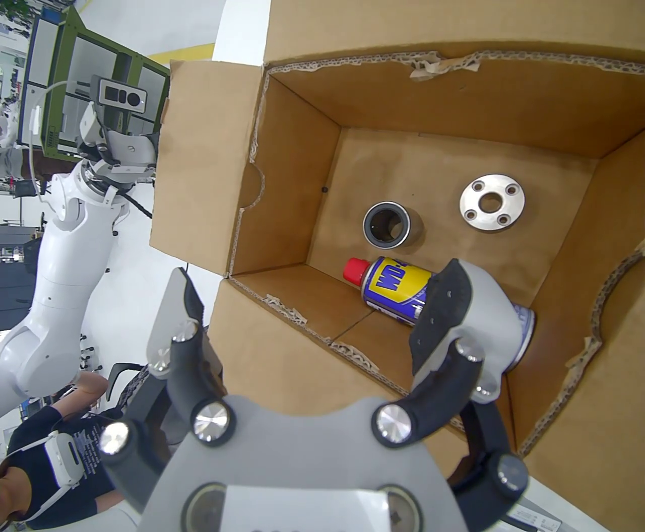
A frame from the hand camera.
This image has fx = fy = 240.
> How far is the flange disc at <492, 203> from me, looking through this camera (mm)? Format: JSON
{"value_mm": 247}
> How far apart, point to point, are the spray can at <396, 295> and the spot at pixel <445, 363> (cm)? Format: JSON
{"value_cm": 20.0}
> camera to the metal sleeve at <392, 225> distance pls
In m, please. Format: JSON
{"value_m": 0.293}
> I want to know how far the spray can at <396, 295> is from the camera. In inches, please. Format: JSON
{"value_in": 10.3}
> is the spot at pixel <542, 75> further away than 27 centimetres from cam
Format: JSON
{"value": false}
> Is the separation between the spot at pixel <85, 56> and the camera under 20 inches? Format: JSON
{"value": false}
